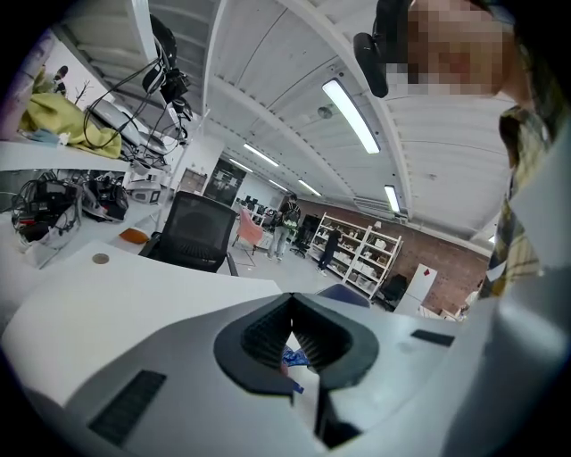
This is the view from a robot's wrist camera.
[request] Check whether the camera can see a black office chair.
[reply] yes
